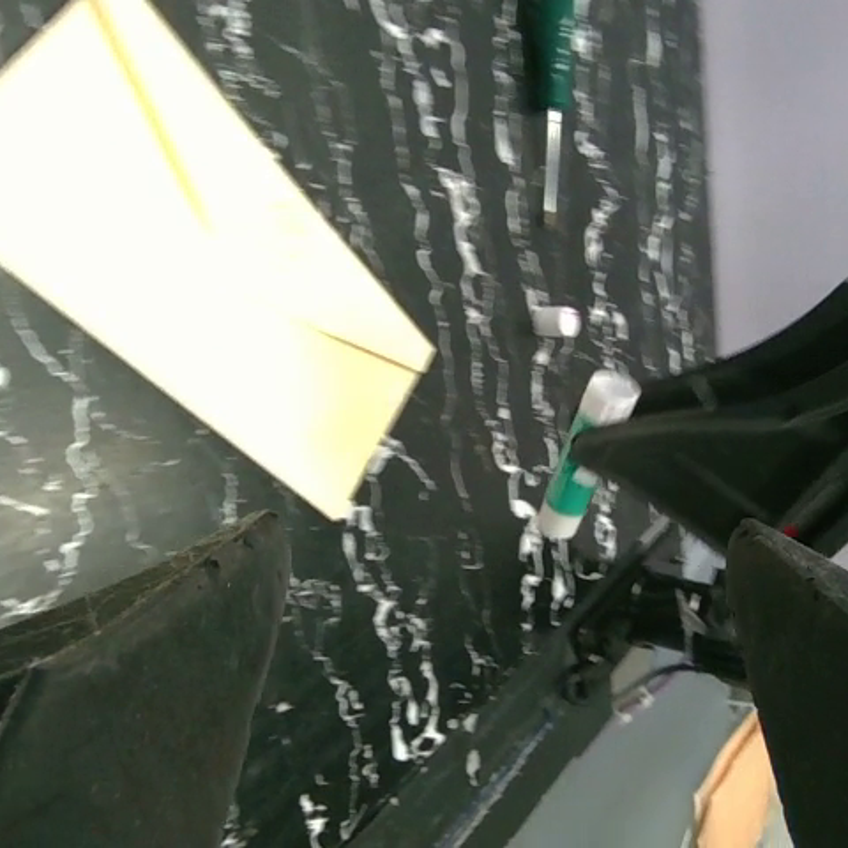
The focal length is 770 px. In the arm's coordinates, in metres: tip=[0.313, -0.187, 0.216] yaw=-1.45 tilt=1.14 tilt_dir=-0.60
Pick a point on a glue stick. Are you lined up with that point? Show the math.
Glue stick: at (610, 396)
Going straight down, the gripper lands at: (33, 439)
Gap right in the image ≈ 0.144 m
Gap up in the image ≈ 0.014 m
Image right, in the arm's axes = (cos(yaw), sin(yaw)) = (cos(-1.45), sin(-1.45)) = (0.121, -0.993)
Image up, in the arm's axes = (-sin(yaw), cos(yaw)) = (0.993, 0.121)
Move = gap right × image right + gap up × image up = 0.144 × (0.121, -0.993) + 0.014 × (0.993, 0.121) = (0.031, -0.141) m
Goal = tip + move = (0.313, -0.187) + (0.031, -0.141) = (0.344, -0.328) m
Distance to move = √(0.031² + (-0.141)²) = 0.144 m
Lined up (within 0.02 m)? 0.144 ≥ 0.02, so no
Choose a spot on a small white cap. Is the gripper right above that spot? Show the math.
Small white cap: at (553, 318)
Going straight down, the gripper lands at: (33, 439)
Gap right in the image ≈ 0.319 m
Gap up in the image ≈ 0.048 m
Image right, in the arm's axes = (cos(yaw), sin(yaw)) = (cos(-1.45), sin(-1.45)) = (0.121, -0.993)
Image up, in the arm's axes = (-sin(yaw), cos(yaw)) = (0.993, 0.121)
Move = gap right × image right + gap up × image up = 0.319 × (0.121, -0.993) + 0.048 × (0.993, 0.121) = (0.086, -0.311) m
Goal = tip + move = (0.313, -0.187) + (0.086, -0.311) = (0.399, -0.498) m
Distance to move = √(0.086² + (-0.311)²) = 0.323 m
Lined up (within 0.02 m)? 0.323 ≥ 0.02, so no
